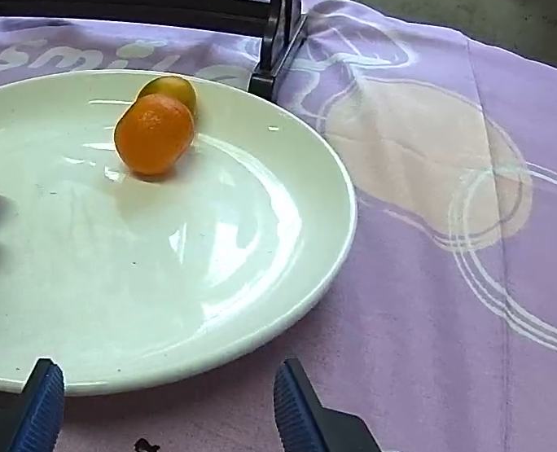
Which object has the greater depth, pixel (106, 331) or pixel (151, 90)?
pixel (151, 90)
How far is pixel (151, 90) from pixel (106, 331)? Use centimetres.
15.4
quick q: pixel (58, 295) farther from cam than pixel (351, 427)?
Yes
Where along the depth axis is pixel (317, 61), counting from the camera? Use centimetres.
40.8
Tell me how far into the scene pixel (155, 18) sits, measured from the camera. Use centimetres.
39.3
